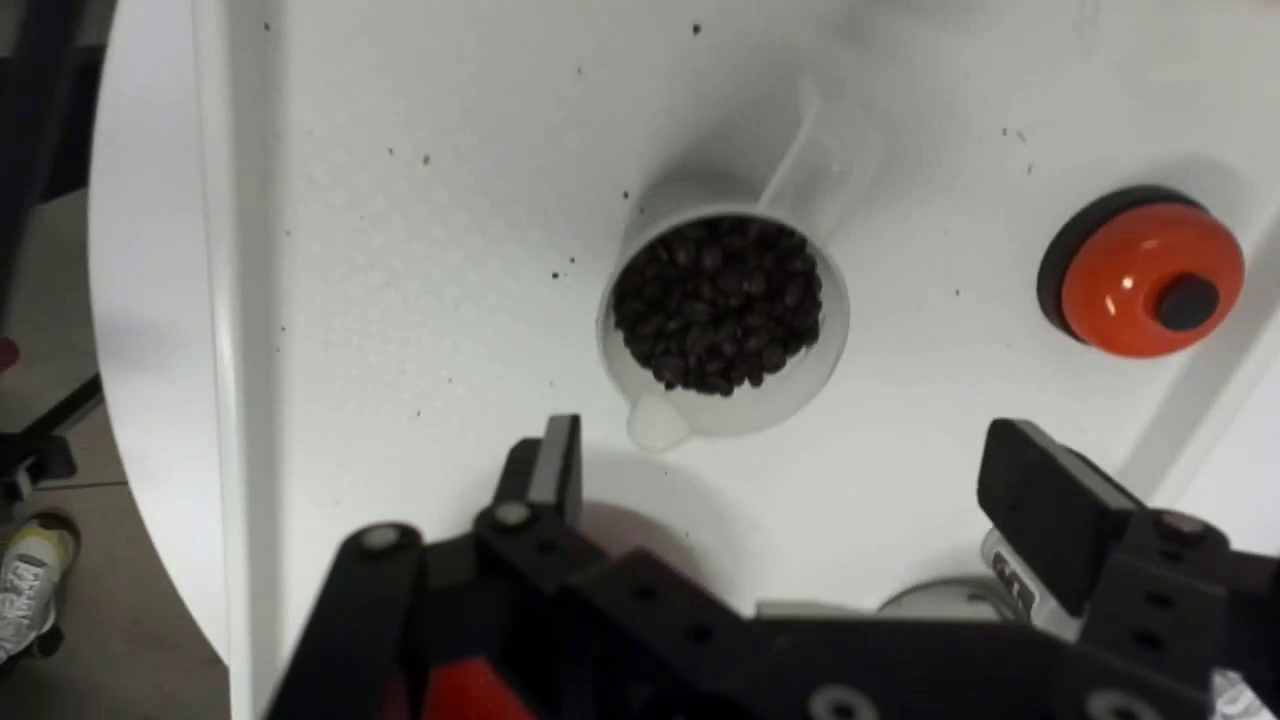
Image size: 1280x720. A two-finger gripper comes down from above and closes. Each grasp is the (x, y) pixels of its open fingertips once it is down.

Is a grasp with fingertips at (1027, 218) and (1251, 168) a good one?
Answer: No

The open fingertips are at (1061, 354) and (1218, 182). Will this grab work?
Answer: Yes

